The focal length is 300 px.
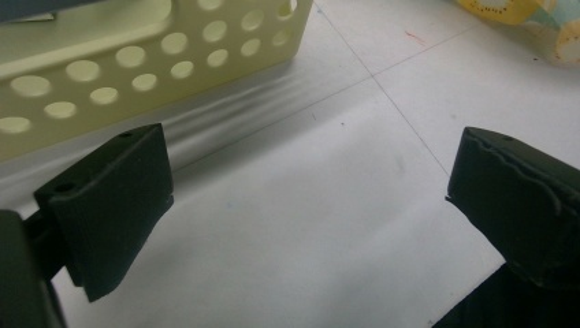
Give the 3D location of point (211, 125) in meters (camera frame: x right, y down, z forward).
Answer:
(-0.036, -0.018, 0.137)

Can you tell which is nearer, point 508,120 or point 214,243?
point 214,243

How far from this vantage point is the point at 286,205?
12.9cm

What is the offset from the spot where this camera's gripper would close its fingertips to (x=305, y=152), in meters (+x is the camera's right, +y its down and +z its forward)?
(0.003, -0.001, 0.031)

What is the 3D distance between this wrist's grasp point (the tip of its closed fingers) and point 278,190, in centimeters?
3.0

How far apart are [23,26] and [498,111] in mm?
244

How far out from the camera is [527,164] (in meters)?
0.065

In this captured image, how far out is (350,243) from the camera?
126 millimetres

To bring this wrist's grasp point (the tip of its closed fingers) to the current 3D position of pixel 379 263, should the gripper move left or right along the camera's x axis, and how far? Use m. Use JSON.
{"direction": "right", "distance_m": 0.033}

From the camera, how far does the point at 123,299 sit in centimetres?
10.8

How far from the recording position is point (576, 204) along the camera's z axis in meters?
0.056

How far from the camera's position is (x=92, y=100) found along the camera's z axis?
0.110m

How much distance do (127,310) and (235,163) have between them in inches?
2.71

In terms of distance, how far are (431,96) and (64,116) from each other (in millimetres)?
169

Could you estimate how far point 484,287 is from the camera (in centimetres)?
12.6

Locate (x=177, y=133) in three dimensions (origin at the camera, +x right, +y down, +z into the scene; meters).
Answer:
(-0.051, -0.014, 0.133)

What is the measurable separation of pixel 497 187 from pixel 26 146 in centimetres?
16.0

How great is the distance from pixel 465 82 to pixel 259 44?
119 millimetres

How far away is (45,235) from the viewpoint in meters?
0.053

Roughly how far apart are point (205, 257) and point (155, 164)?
0.053 metres

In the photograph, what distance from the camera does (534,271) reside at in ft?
0.212

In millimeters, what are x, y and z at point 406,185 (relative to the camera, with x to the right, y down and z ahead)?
(55, 10, 139)

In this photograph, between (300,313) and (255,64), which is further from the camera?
(255,64)

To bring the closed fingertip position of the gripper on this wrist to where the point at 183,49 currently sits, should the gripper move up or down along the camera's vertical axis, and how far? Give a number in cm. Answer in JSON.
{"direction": "up", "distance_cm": 3.8}
